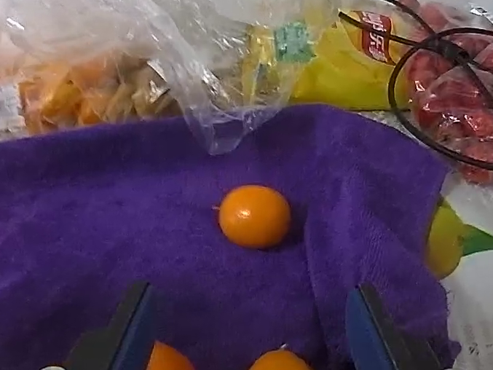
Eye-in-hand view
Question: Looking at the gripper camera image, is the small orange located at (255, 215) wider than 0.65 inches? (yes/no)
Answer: yes

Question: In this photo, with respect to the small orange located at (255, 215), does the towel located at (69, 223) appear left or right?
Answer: left

